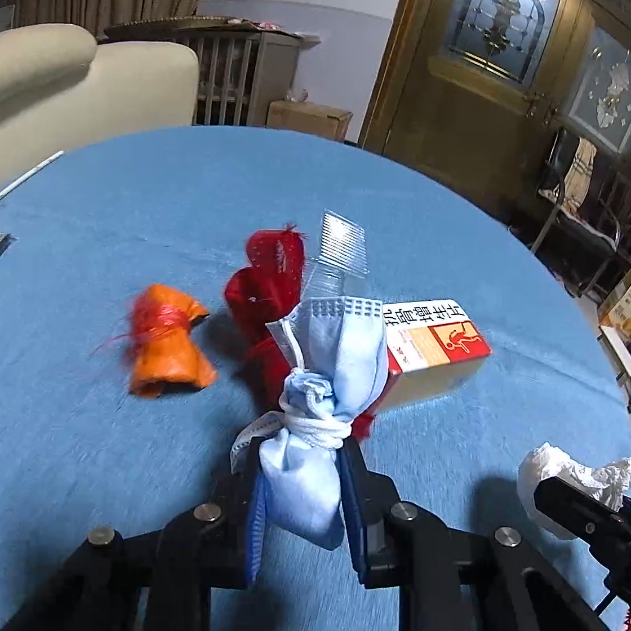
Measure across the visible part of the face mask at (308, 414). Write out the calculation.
Physical size ≈ 7.6 cm
Edge pixels: (278, 525), (341, 297)
Apparent size = √((341 − 278)² + (525 − 297)²) = 237 px
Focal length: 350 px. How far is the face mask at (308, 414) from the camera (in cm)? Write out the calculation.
Depth = focal length × physical size / apparent size = 350 × 7.6 / 237 = 11.2 cm
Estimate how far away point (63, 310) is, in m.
0.204
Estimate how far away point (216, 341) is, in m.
0.212
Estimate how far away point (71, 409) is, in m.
0.163
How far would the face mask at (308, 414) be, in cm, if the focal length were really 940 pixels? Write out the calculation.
Depth = focal length × physical size / apparent size = 940 × 7.6 / 237 = 30.1 cm
